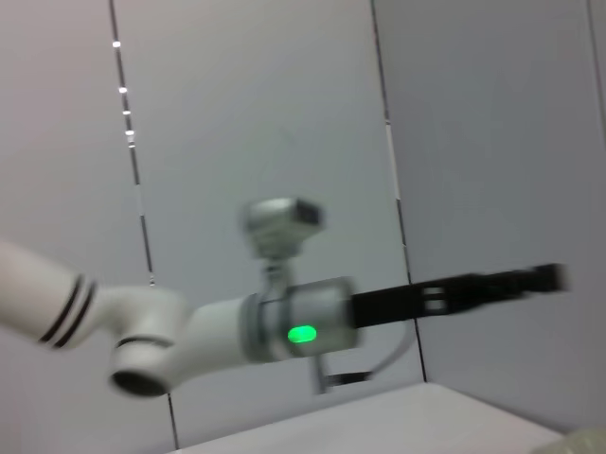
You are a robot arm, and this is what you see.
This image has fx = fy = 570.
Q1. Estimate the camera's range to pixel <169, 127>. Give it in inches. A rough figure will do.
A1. Looks like 33 inches.

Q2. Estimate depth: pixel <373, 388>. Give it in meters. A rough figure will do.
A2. Around 0.92 meters.

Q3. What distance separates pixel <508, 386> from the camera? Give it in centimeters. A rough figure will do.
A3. I'd estimate 76 centimeters.

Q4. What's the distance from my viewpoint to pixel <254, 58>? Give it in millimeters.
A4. It's roughly 881 millimeters from the lens.

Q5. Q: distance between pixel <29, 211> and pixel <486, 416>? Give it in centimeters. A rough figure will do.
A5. Estimated: 66 centimeters.

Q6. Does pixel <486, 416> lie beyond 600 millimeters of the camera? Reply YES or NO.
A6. YES

